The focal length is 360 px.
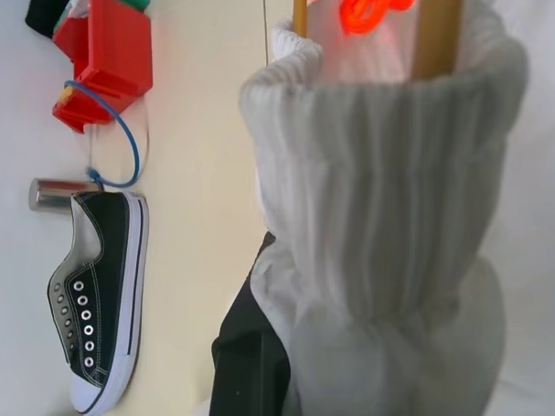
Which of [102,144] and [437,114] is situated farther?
[102,144]

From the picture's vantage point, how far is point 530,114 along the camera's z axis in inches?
6.30

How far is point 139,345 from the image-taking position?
41.7 centimetres

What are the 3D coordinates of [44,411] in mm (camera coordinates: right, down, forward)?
(-319, 280, 477)

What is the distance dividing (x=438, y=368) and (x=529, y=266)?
0.112 meters

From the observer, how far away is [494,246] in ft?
0.541

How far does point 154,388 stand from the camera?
0.391 metres

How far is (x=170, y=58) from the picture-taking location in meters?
0.423

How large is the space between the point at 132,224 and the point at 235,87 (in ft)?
0.651

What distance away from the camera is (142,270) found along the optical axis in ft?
1.371

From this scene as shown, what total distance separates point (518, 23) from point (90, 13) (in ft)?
1.360

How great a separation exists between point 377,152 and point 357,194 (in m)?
0.012

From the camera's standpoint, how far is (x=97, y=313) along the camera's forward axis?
403mm

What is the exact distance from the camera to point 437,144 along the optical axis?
4.19 inches

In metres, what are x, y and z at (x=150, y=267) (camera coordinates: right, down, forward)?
(-0.147, 0.069, 0.412)

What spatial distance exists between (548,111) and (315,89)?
0.136m

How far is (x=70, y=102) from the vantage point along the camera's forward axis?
44.7 cm

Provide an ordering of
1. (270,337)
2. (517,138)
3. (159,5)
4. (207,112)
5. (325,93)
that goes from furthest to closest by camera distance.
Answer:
(159,5), (207,112), (517,138), (325,93), (270,337)

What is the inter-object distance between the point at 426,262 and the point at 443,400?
0.036m

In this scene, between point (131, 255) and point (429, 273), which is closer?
point (429, 273)

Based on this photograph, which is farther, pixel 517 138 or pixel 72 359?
pixel 72 359

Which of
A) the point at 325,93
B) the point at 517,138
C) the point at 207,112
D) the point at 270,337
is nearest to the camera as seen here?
the point at 270,337

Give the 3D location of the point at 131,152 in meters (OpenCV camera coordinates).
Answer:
(-0.195, -0.074, 0.476)
